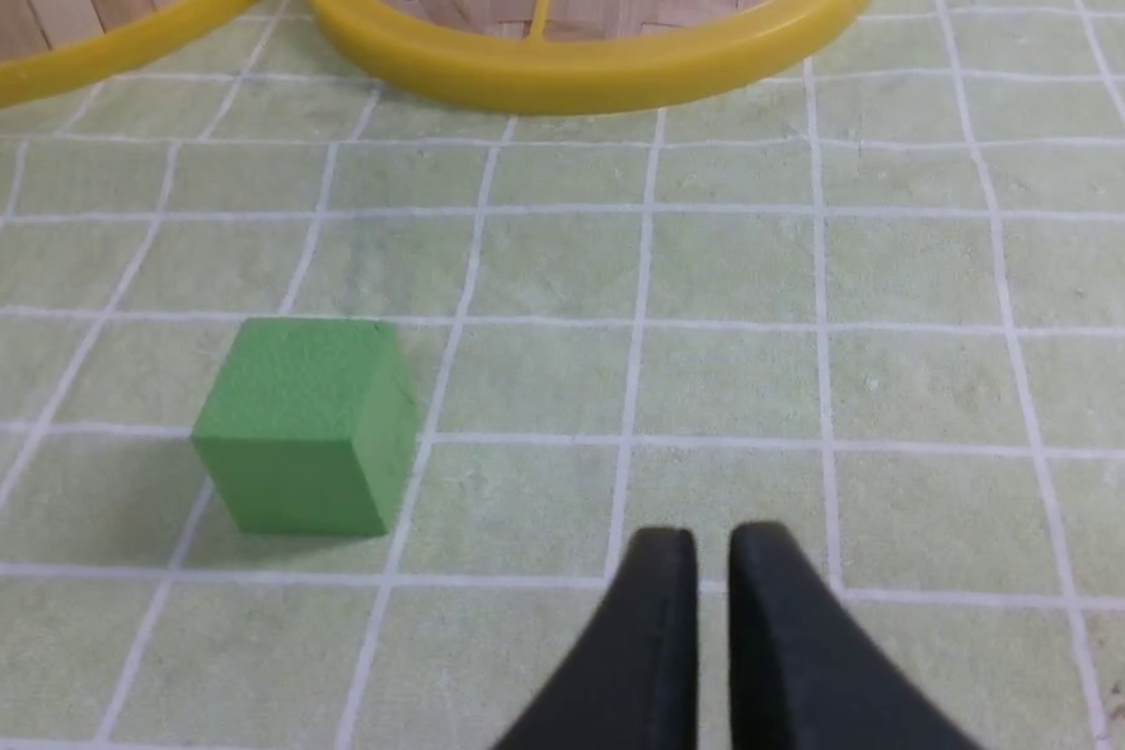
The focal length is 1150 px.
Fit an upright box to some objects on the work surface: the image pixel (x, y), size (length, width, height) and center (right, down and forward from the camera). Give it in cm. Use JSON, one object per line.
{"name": "green cube", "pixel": [305, 426], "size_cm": [3.8, 3.4, 3.5], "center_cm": [-5.3, 1.3, 26.5]}

